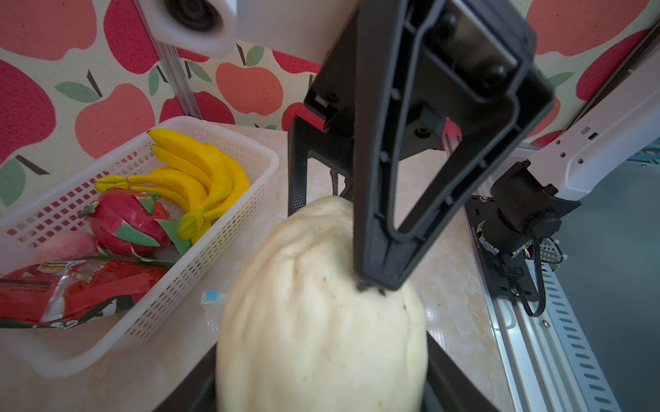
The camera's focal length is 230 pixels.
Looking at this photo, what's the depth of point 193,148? 39.6 cm
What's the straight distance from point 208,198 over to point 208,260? 8.9 cm
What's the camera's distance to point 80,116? 43.6 cm
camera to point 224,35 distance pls 7.5 cm
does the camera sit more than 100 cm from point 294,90 no
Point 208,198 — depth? 35.0 cm
